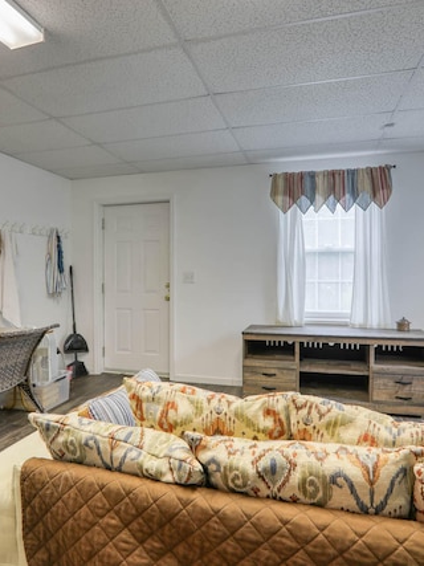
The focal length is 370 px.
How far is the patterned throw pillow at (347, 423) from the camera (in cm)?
116.2
